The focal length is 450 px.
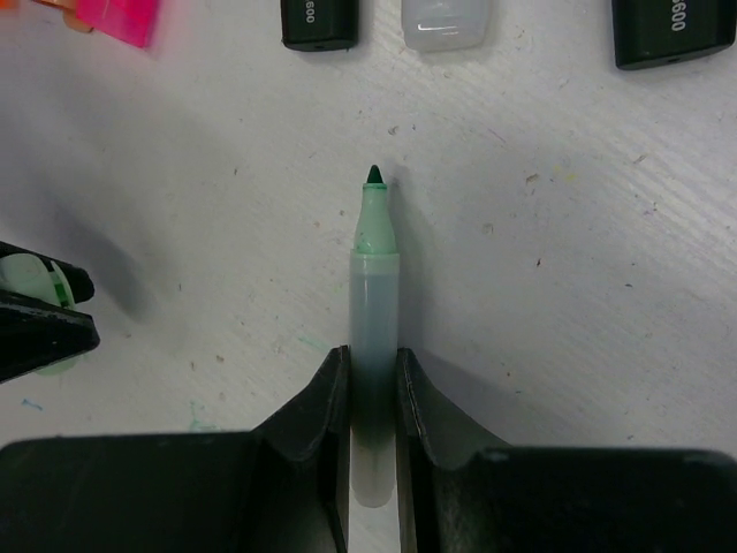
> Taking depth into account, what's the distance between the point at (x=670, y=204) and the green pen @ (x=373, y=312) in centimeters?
8.4 centimeters
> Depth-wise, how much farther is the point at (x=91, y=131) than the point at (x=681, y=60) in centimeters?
7.6 centimeters
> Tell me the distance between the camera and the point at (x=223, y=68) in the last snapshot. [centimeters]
15.6 centimeters
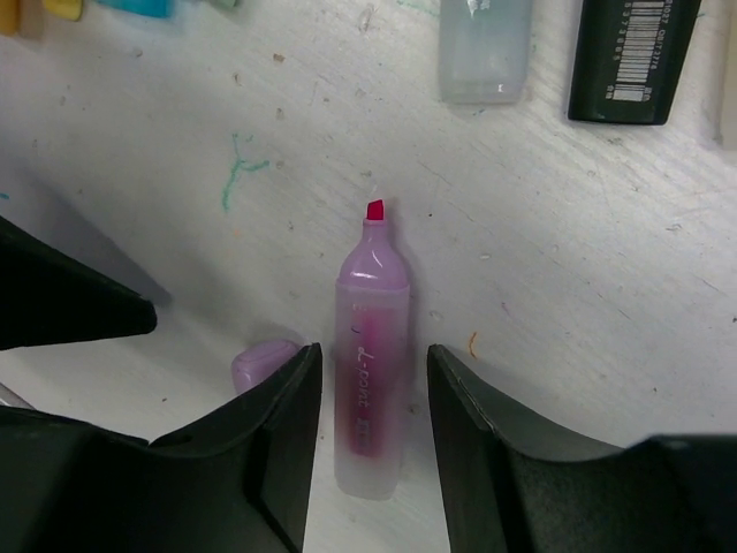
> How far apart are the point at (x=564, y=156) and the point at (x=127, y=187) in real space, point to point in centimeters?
14.8 centimeters
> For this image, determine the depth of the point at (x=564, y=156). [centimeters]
12.7 centimeters
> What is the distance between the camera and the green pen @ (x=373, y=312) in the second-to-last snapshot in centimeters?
13.0 centimeters
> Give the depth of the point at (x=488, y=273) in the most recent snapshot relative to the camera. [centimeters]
14.1 centimeters
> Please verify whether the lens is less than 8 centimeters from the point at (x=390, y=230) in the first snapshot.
No
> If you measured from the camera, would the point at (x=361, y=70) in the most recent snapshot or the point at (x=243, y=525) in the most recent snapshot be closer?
The point at (x=243, y=525) in the most recent snapshot
